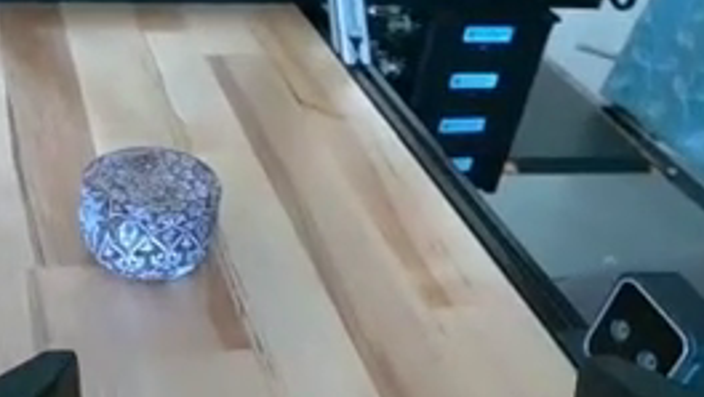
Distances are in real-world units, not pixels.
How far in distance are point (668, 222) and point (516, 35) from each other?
5.587ft

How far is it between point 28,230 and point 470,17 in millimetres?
466

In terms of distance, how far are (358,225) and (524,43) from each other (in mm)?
391

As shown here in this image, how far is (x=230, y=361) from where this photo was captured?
1.144 ft

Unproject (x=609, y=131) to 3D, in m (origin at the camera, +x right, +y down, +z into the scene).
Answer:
(0.765, -0.195, 2.724)

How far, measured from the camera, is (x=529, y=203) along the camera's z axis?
2.271 meters

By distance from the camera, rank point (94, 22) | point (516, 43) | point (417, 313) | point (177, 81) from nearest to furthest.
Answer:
1. point (417, 313)
2. point (177, 81)
3. point (94, 22)
4. point (516, 43)

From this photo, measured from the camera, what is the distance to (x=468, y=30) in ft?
2.474

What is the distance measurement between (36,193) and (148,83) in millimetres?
143

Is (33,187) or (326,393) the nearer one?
(326,393)

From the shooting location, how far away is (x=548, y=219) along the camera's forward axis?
222.3 cm

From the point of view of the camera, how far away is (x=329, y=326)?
0.379 meters

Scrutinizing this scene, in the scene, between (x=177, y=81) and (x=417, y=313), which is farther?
(x=177, y=81)

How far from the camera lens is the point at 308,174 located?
1.585ft

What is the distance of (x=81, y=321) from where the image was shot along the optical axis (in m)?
0.351

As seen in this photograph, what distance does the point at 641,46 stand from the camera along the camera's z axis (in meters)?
2.818

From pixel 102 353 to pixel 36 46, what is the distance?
293 mm

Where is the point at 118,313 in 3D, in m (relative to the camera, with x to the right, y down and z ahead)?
(-0.100, 0.049, 0.360)

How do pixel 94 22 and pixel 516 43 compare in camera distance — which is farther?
pixel 516 43

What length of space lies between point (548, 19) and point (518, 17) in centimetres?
3.0

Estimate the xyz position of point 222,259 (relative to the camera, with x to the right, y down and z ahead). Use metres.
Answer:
(-0.062, 0.029, 0.405)

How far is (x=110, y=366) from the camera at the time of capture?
33.4 cm

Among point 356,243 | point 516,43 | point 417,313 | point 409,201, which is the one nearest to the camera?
point 417,313
